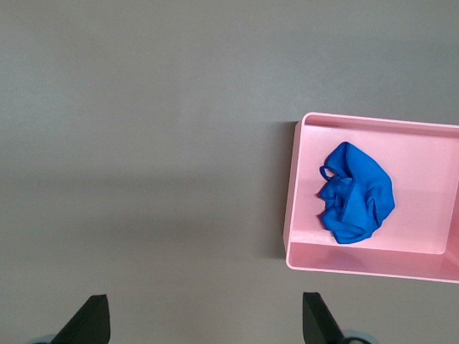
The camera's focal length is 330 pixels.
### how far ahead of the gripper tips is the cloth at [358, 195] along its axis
0.38 m

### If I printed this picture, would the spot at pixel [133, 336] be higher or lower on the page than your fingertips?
Lower

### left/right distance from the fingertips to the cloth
Right 0.23 m

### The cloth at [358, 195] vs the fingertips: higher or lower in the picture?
Higher

